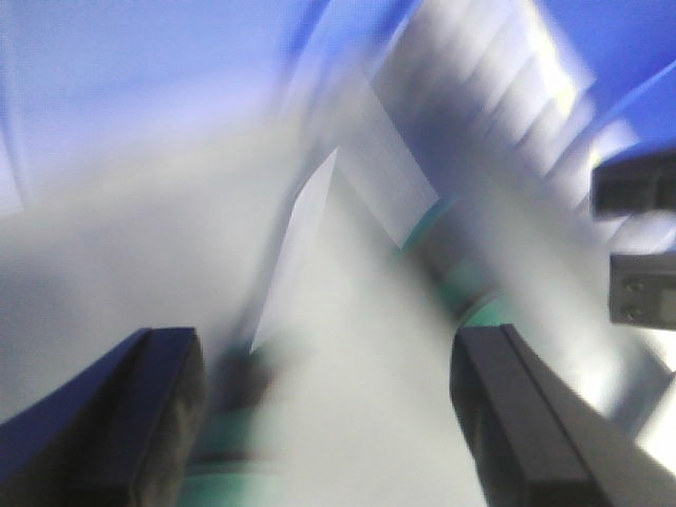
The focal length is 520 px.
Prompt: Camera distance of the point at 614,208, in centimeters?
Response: Approximately 24 cm.

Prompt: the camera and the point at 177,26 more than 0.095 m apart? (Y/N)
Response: Y.

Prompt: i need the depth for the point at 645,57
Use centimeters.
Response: Approximately 39 cm.

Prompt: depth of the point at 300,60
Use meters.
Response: Approximately 0.29 m.

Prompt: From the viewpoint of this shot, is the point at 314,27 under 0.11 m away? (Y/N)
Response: N.

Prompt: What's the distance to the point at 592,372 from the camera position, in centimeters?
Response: Approximately 33 cm.

